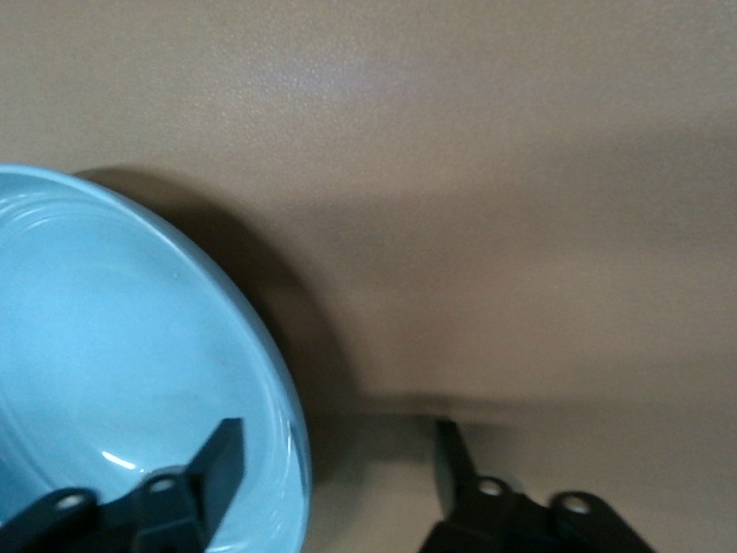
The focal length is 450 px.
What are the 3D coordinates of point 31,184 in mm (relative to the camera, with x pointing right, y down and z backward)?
(-121, -33, -157)

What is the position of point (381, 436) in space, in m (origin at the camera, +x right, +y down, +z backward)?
(0.004, 0.057, -0.160)

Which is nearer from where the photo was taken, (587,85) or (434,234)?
(587,85)

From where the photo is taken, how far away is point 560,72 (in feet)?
0.36

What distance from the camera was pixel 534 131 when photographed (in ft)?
0.38

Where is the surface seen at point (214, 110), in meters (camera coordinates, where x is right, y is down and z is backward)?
(-0.049, -0.053, -0.140)

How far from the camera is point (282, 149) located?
5.40 inches

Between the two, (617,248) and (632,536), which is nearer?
(632,536)

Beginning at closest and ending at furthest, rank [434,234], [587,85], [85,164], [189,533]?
[189,533] → [587,85] → [434,234] → [85,164]

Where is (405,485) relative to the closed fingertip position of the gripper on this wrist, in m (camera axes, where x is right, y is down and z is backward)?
(0.024, 0.017, 0.000)

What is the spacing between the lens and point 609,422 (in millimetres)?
134

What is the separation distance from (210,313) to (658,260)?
0.14 meters

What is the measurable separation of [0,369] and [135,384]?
2.95 inches

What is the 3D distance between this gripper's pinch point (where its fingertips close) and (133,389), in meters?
0.09

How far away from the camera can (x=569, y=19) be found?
10.6 centimetres

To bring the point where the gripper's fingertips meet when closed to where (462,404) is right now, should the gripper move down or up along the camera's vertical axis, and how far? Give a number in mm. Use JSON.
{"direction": "up", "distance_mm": 18}

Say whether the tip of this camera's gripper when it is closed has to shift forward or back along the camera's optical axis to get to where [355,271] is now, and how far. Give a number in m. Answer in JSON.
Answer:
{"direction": "back", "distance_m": 0.021}

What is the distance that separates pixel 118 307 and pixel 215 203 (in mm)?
62

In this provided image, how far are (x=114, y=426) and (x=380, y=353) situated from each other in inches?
5.14

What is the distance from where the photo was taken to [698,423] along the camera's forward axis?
0.415 feet

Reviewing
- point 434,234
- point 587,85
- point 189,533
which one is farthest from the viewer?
point 434,234

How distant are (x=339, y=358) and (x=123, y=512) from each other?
2.92 inches

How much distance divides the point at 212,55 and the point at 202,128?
22mm

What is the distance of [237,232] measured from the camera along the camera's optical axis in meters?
0.15

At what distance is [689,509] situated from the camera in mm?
135

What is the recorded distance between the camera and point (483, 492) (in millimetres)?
108
